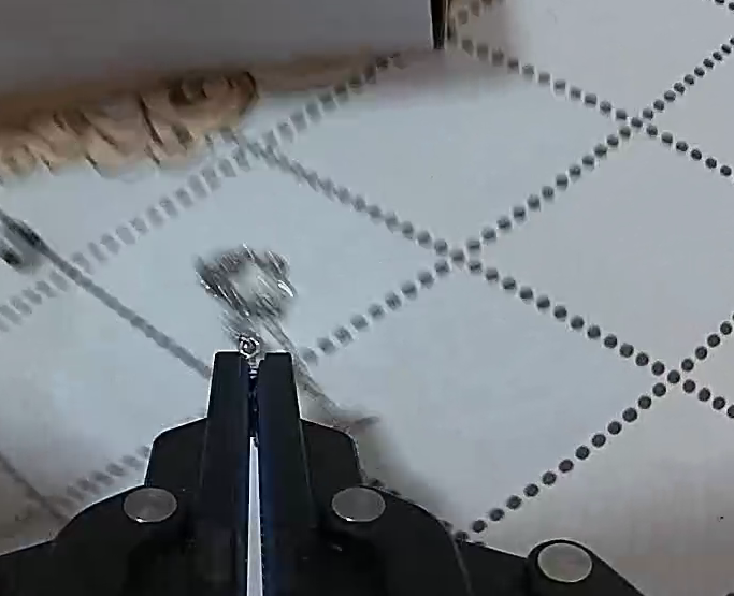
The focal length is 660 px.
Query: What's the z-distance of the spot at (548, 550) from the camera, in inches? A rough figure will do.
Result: 3 in.
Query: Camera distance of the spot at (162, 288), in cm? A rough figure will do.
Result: 17 cm.
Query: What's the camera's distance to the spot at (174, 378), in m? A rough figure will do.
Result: 0.16 m.
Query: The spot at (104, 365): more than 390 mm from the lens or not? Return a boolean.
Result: False
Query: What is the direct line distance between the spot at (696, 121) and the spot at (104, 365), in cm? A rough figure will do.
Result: 17 cm.
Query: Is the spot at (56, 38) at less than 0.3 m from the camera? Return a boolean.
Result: True
